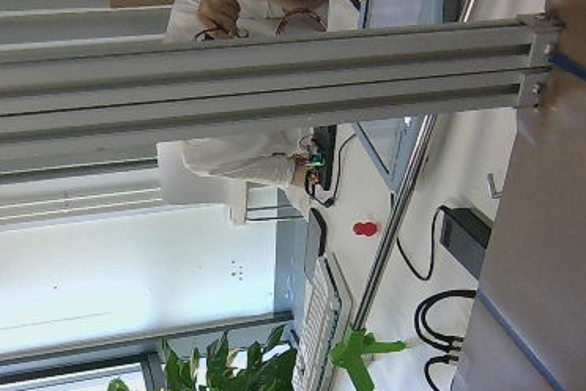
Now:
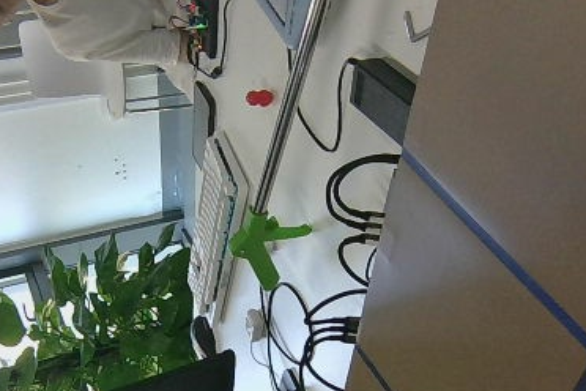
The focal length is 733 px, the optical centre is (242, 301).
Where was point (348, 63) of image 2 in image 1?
[440, 210]
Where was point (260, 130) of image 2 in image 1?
[364, 255]
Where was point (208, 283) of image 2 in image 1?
[310, 386]
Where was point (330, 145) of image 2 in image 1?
[423, 275]
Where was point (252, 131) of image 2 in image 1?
[357, 256]
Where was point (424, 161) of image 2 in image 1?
[495, 302]
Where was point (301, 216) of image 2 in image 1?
[397, 334]
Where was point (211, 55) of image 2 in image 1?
[326, 188]
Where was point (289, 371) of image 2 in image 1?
out of view
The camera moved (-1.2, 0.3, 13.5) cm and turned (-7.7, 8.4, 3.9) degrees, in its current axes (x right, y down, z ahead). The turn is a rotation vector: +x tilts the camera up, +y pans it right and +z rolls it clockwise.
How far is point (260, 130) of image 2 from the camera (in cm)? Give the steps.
Match in image 1: (364, 255)
Lens distortion: small
With the camera's turn undone = (364, 255) rotated by (7.7, -8.4, -3.9) degrees = (250, 151)
Parallax in y = 151 − 130 = 21 px
Pixels from centre = 151 − 301 = -150 px
Depth = (focal length × move down − pixels from centre × move ahead) ÷ parallax = (733 × 0.3 − (-150) × 13.5) ÷ 21 = (219.9 − (-2025)) ÷ 21 = 2244.9 ÷ 21 = 106.9 cm
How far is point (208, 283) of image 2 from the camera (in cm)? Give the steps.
Match in image 1: (310, 386)
Lens distortion: small
With the camera's turn undone = (310, 386) rotated by (7.7, -8.4, -3.9) degrees = (204, 286)
Parallax in x = 204 − 208 = -4 px, too small to triangulate
Depth ≈ 140.8 cm
